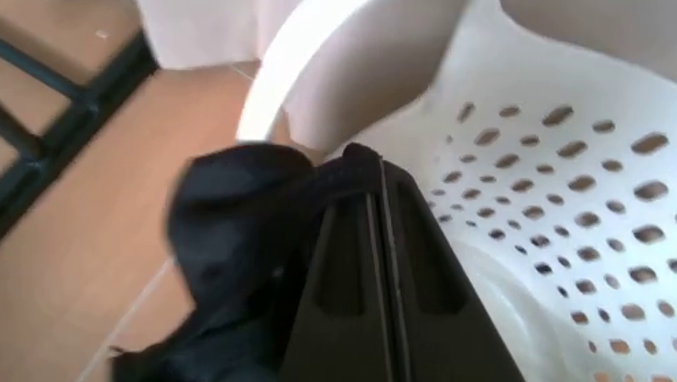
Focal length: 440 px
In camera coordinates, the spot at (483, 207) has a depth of 43.8 cm.
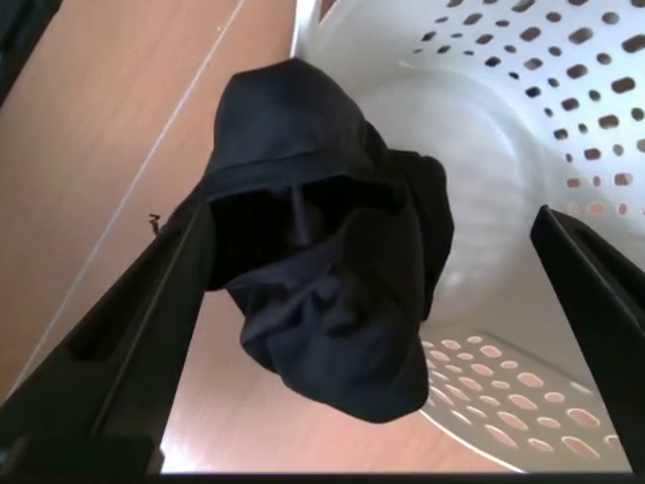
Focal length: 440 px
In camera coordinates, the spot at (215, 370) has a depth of 53.9 cm.
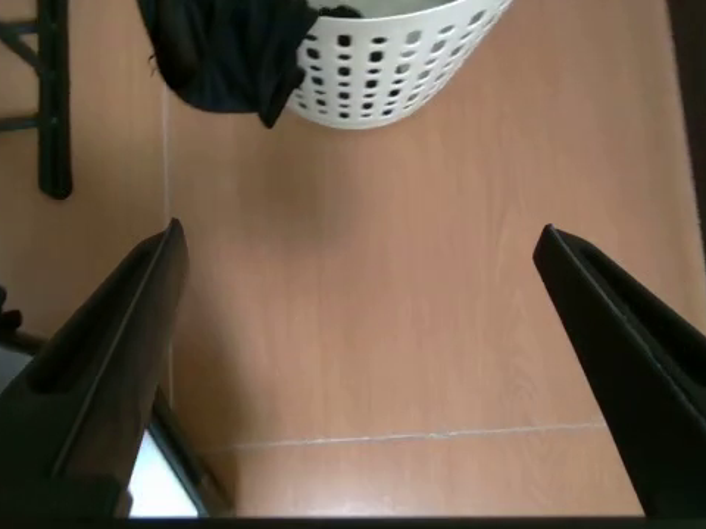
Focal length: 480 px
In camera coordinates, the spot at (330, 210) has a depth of 73.1 cm.
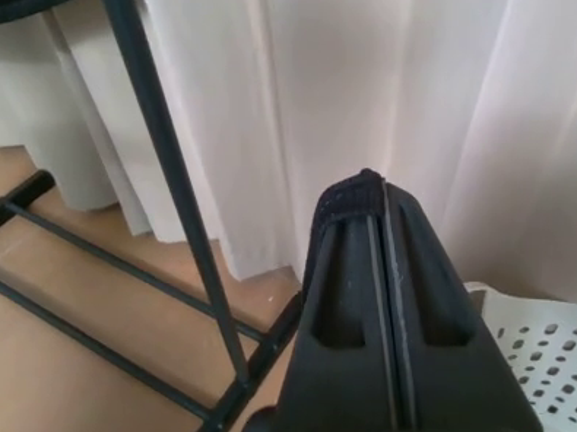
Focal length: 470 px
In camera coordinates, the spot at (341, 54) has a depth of 51.6 cm.
